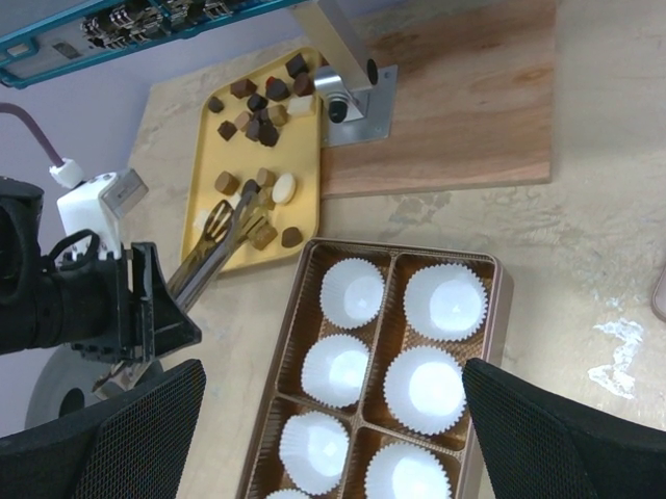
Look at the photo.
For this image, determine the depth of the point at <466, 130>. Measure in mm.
466 mm
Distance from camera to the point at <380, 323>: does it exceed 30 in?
no
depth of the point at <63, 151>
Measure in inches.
29.8 in
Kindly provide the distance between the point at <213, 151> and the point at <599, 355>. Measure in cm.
55.2 cm
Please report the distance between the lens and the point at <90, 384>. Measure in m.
0.568 m
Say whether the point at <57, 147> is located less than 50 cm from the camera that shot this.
no
